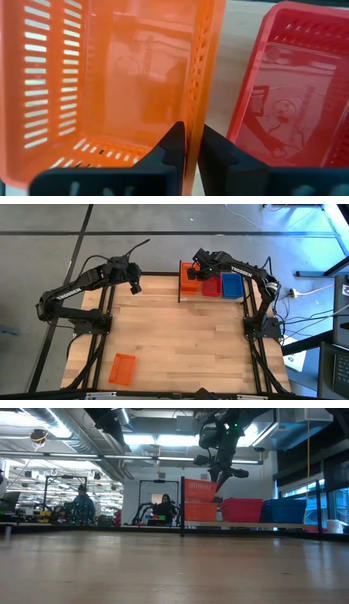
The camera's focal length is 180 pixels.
Would moving the gripper 6 inches in its pointing direction leave it still before the red basket at (295,98)? Reply YES or NO.
NO
sideways move needed to align with the red basket at (295,98)? Write numbers in words.
Right five inches
